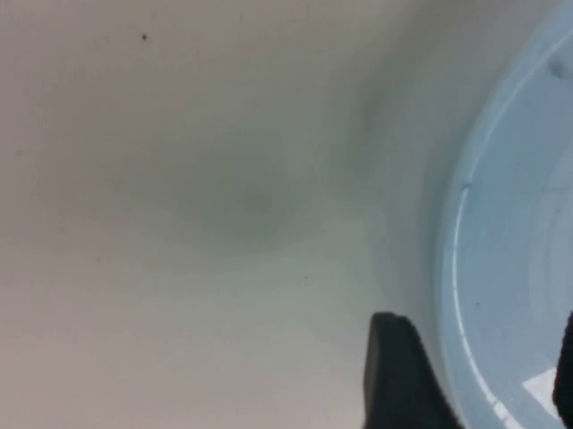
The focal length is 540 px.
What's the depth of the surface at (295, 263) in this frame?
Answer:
Roughly 6.6 in from the viewpoint.
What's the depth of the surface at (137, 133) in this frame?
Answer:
Roughly 6.2 in from the viewpoint.
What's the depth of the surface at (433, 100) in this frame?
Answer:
Roughly 6.5 in from the viewpoint.
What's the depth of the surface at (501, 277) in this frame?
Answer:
Roughly 6.8 in from the viewpoint.
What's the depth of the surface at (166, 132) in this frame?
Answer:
Roughly 6.2 in from the viewpoint.
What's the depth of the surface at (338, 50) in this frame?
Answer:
Roughly 6.4 in from the viewpoint.
